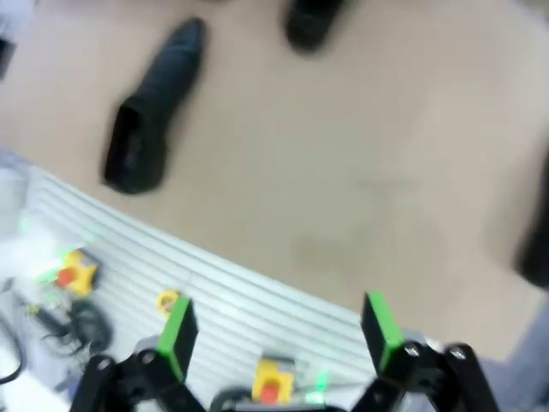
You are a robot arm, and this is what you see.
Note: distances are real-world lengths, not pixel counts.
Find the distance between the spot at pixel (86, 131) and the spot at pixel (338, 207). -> approx. 433mm
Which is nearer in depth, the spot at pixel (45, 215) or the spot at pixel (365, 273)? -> the spot at pixel (365, 273)
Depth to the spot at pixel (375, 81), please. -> approx. 386mm
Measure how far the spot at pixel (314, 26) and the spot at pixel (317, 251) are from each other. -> approx. 291mm
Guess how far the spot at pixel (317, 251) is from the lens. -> approx. 424mm
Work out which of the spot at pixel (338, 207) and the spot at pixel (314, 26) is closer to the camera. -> the spot at pixel (314, 26)
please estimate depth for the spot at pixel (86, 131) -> approx. 456mm
